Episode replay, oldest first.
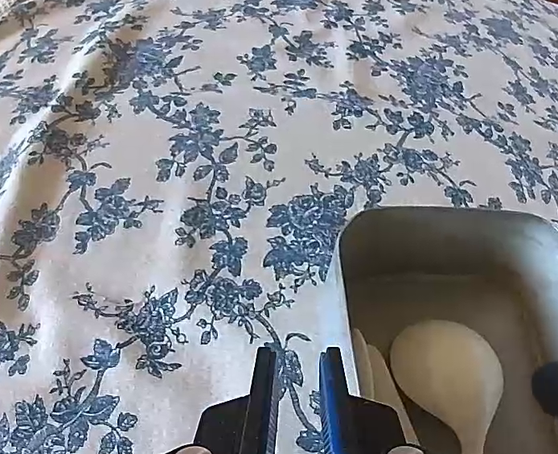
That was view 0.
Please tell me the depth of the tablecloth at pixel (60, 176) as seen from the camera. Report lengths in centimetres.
~28.2 centimetres
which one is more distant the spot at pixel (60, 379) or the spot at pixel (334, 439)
The spot at pixel (60, 379)
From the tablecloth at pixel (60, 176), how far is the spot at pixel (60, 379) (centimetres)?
~13.3 centimetres
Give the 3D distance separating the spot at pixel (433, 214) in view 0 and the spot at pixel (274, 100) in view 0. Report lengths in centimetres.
~16.9 centimetres
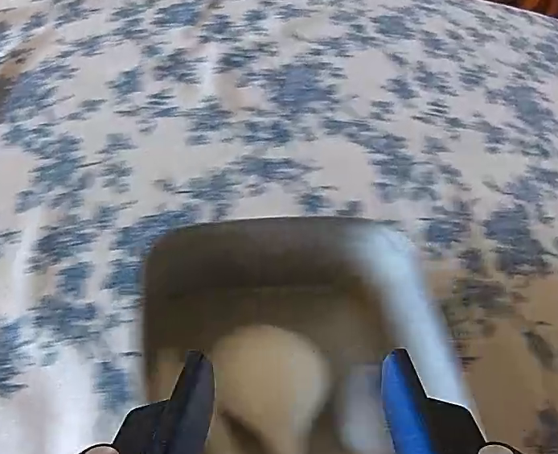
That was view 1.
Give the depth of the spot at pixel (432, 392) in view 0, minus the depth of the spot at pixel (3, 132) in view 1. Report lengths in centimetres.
-12.8 centimetres
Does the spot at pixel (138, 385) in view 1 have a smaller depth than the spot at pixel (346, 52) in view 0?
Yes
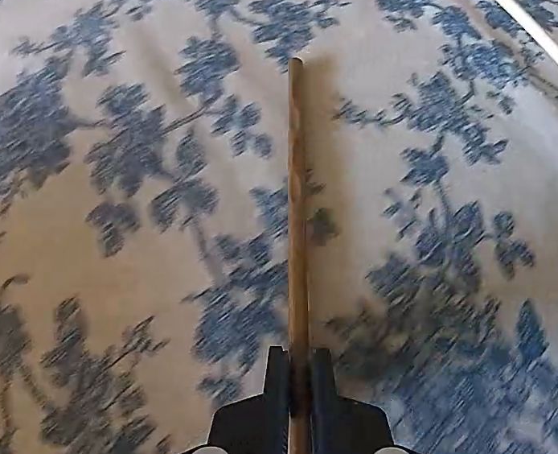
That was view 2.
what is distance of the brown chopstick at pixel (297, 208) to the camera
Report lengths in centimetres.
~15.2 centimetres
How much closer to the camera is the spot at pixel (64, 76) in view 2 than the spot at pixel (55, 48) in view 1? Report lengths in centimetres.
22.2 centimetres
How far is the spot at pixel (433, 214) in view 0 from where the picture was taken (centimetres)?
~21.7 centimetres
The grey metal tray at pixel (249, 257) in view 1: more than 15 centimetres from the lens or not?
Yes
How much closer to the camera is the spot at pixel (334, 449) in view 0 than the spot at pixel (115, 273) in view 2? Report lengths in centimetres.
6.2 centimetres
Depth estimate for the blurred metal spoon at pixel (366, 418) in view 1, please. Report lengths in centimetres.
~21.7 centimetres
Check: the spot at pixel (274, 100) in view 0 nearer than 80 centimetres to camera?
Yes
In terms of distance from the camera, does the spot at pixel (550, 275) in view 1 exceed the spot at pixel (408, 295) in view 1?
Yes
